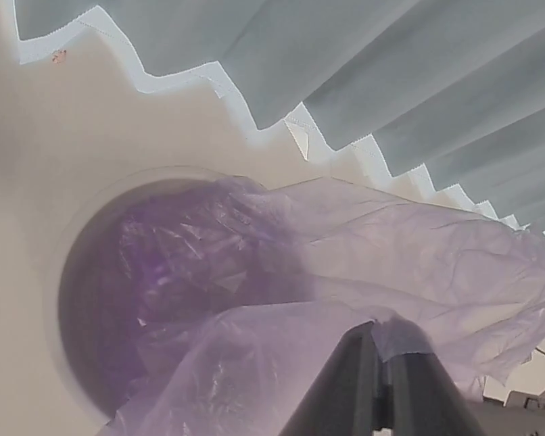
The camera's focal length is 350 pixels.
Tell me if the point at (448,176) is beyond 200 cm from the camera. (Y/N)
N
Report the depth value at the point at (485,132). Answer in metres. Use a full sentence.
The point at (485,132) is at a depth of 0.591 m.
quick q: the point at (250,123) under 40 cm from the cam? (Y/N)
N
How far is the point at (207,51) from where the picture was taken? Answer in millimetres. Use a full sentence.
Measured from the camera, the point at (207,51) is 559 mm away.
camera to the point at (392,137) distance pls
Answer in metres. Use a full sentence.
The depth of the point at (392,137) is 0.746 m.
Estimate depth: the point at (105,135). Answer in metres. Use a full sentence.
From the lens, the point at (105,135) is about 0.509 m away.
